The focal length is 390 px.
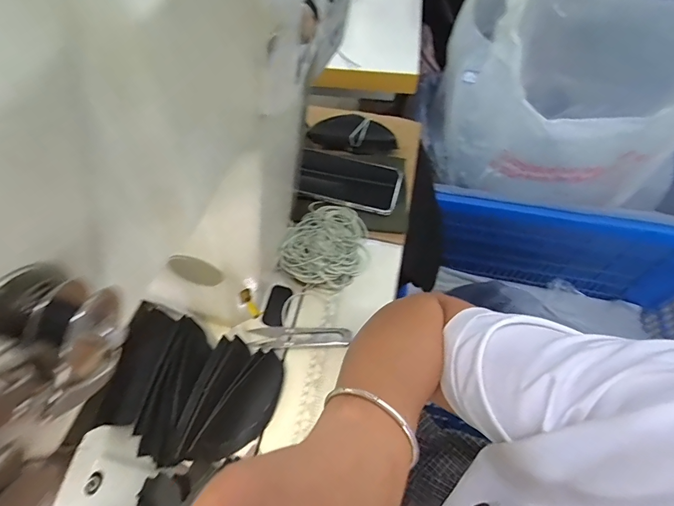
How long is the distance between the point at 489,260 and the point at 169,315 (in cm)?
76.0

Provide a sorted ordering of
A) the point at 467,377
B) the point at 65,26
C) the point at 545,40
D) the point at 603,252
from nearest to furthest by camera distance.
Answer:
the point at 65,26 < the point at 467,377 < the point at 545,40 < the point at 603,252

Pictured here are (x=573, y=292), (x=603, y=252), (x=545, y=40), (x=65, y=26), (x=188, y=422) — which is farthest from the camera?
(x=573, y=292)

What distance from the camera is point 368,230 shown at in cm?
52.3

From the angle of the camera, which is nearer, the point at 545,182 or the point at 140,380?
the point at 140,380

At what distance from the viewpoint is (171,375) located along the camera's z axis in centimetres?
38.6

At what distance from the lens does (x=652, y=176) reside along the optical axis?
0.842 meters

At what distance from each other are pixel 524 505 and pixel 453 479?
30.1cm

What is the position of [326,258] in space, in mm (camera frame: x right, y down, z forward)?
(-13, 6, 468)

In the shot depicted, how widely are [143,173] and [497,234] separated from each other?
859 millimetres

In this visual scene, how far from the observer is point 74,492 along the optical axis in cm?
34.6

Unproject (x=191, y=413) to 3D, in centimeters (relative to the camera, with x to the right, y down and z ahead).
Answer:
(-14.0, 15.4, 37.5)

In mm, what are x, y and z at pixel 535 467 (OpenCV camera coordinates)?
(126, 136, 254)

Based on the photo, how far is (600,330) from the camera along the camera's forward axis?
970 mm

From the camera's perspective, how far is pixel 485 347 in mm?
304

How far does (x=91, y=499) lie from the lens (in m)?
0.345

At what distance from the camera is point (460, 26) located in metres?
0.815

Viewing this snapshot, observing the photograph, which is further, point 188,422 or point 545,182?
point 545,182

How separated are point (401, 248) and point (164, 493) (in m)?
0.364

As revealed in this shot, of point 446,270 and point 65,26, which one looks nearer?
point 65,26

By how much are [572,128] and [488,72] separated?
19.5cm

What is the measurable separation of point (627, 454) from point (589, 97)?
835mm

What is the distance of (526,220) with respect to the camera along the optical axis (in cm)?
81.7
